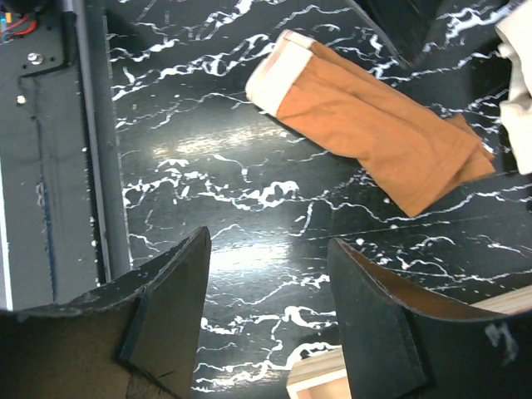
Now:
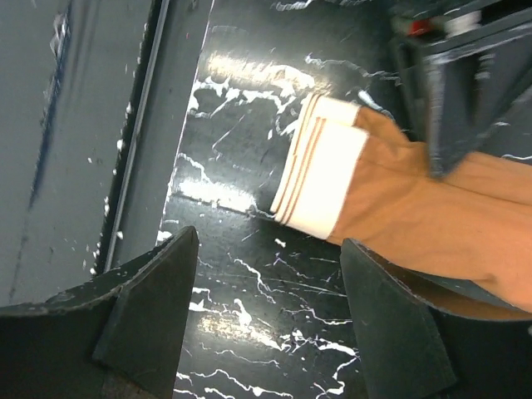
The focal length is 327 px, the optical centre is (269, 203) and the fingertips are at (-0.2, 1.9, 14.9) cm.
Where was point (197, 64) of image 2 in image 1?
[120, 179]
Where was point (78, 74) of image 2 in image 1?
[58, 212]
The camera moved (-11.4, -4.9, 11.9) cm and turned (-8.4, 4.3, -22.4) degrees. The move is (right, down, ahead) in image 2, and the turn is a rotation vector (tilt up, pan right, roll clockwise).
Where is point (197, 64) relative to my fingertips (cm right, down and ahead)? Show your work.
Same point in image 1: (120, 179)
Lens distortion: small
Without the rotation = (120, 179) rotated by (8.4, -4.3, 22.4) degrees = (116, 65)
Disparity in x = 116 - 197 = -81 px
Pixels from centre = 116 - 269 = -153 px
Depth = (focal length * move right - pixels from centre * move ahead) / disparity = (327 * (-11.4) - (-153) * 11.9) / (-81) = (-3727.8 - (-1820.7)) / (-81) = -1907.1 / (-81) = 23.5 cm
Right of the camera = (x - centre x) * depth / focal length = (197 - 269) * 23.5 / 327 = -5.2 cm
Down from the camera = (y - centre y) * depth / focal length = (64 - 203) * 23.5 / 327 = -10.0 cm
From the fingertips = (right, down, depth) - fingertips = (-5.2, -10.0, 23.5) - (-0.2, 1.9, 14.9) = (-5.0, -11.9, 8.6) cm
Would closing now pinch that exact spot? no
